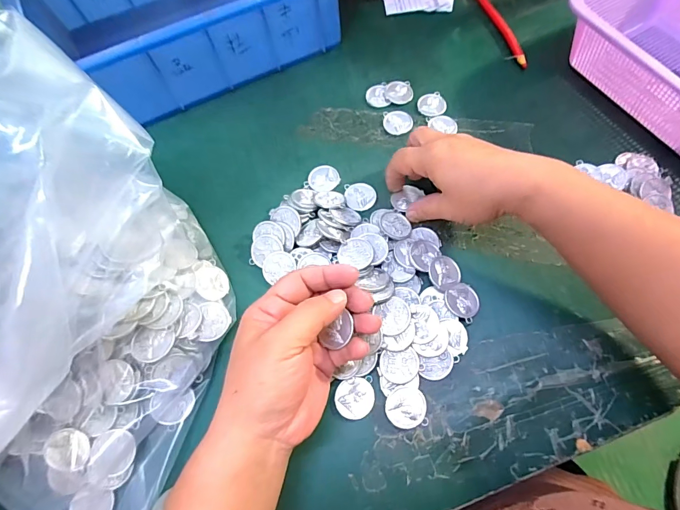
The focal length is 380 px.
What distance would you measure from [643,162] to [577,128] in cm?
6.7

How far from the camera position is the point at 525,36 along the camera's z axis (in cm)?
41.5

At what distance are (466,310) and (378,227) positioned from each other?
0.101 metres

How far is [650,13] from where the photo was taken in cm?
39.0

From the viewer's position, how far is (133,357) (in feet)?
0.921

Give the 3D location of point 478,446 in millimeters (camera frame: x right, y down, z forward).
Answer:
(99, 136, 264)

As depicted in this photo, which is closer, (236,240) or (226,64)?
(236,240)

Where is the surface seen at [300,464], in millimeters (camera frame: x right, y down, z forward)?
(-27, 147, 273)

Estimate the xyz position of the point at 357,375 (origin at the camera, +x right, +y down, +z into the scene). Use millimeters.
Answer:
(14, 92, 291)

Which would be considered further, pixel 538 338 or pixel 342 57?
pixel 342 57

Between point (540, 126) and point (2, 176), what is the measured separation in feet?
1.315

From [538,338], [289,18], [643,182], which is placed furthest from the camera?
[289,18]

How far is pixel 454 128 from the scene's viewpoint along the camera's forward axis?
1.230 feet

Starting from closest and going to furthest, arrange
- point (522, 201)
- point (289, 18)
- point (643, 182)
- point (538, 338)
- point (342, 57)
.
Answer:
1. point (522, 201)
2. point (538, 338)
3. point (643, 182)
4. point (289, 18)
5. point (342, 57)

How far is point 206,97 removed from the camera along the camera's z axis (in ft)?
1.381

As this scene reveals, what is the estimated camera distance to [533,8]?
433 mm

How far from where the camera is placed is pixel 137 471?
0.281 m

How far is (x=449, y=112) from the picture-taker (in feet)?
1.260

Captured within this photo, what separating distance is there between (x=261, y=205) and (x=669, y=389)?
36.0 cm

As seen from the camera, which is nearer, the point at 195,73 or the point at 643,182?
the point at 643,182

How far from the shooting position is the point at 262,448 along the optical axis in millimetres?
216

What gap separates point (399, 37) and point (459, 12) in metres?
0.082

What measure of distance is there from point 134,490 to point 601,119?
1.670ft
